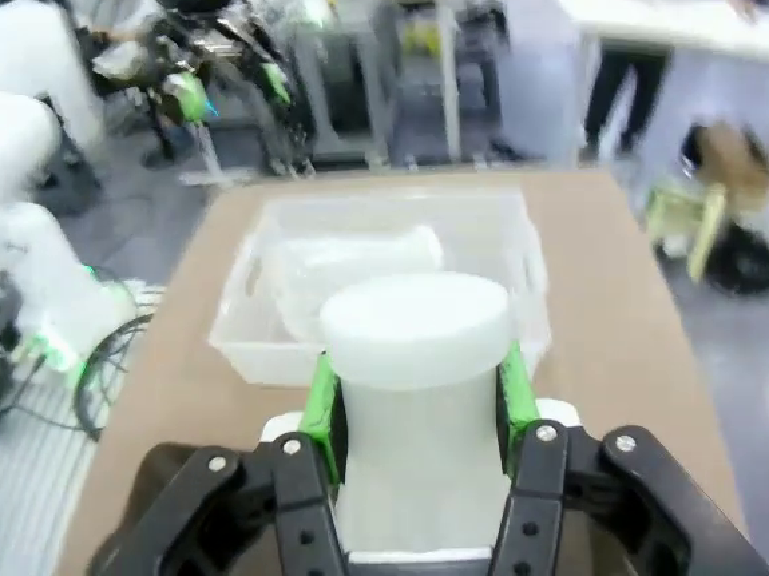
Find the true width of the white cap at (413, 316). -> 4.8 centimetres.
